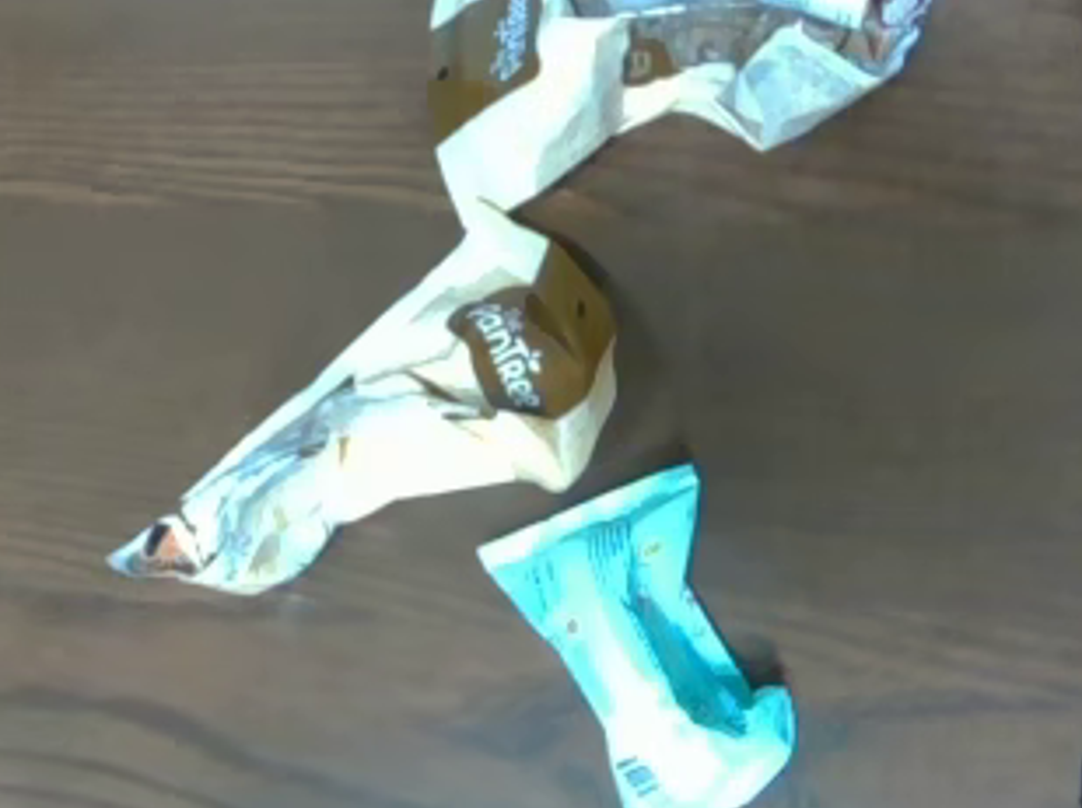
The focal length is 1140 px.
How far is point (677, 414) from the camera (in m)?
0.453
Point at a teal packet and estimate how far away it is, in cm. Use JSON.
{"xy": [590, 571], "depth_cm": 39.5}
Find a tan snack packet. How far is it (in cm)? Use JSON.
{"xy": [463, 397], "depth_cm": 43.3}
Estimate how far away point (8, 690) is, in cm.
48.8
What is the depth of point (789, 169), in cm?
47.8
